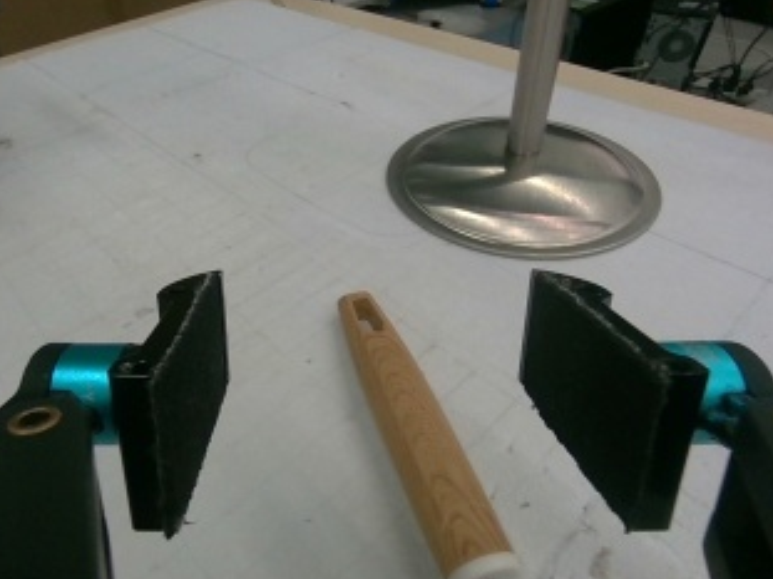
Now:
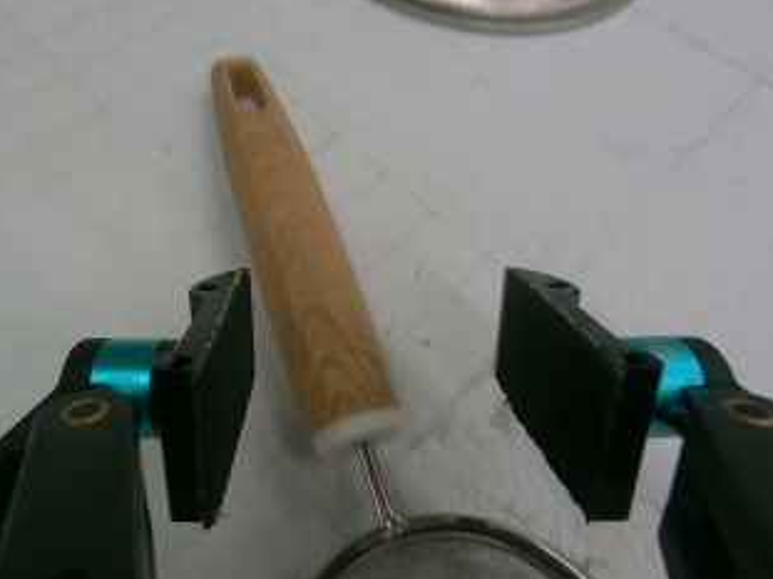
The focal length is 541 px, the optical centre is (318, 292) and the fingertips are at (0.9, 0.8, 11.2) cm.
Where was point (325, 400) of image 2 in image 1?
[456, 545]
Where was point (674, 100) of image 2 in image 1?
[700, 301]
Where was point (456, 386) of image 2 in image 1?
[555, 541]
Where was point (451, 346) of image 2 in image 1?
[546, 507]
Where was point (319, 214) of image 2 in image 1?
[432, 405]
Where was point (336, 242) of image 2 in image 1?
[447, 425]
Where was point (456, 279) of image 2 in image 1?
[542, 452]
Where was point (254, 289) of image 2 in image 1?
[387, 462]
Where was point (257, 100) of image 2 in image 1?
[373, 322]
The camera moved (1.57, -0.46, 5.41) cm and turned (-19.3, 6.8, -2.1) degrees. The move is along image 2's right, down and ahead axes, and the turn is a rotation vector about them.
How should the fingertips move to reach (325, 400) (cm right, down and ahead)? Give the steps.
Match in image 1: (456, 545)
Lens distortion: small
Corrected for the turn = (456, 545) rotated by (19.3, -6.8, 2.1) degrees = (374, 347)
Shift in y = 347 − 400 = -53 px
Pixels from centre = 347 − 292 = 55 px
Depth = (focal length × move down − pixels from centre × move ahead) / shift = (541 × (-0.46) − 55 × 5.41) / (-53) = (-248.86 − 297.55) / (-53) = -546.41 / (-53) = 10.3 cm
Right of the camera = (x − centre x) × depth / focal length = (325 − 318) × 10.3 / 541 = 0.1 cm
Down from the camera = (y − centre y) × depth / focal length = (400 − 292) × 10.3 / 541 = 2.1 cm
Offset = (right, down, depth) − fingertips = (0.1, 2.1, 10.3) − (0.9, 0.8, 11.2) = (-0.8, 1.3, -0.9) cm
If I closed now, would that point be between the fingertips? yes
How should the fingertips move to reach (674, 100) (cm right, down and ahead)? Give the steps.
Match in image 1: (700, 301)
Lens distortion: small
Corrected for the turn = (700, 301) rotated by (19.3, -6.8, 2.1) degrees = (628, 132)
Shift in x = 628 − 674 = -46 px
Pixels from centre = 628 − 318 = 310 px
Depth = (focal length × move right − pixels from centre × move ahead) / shift = (541 × 1.57 − 310 × 5.41) / (-46) = (849.37 − 1677.1) / (-46) = -827.73 / (-46) = 18.0 cm
Right of the camera ≈ 12.0 cm
Down from the camera ≈ -6.5 cm
Offset = (right, down, depth) − fingertips = (12.0, -6.5, 18.0) − (0.9, 0.8, 11.2) = (11.1, -7.3, 6.8) cm
If I closed now, would that point be between the fingertips? no
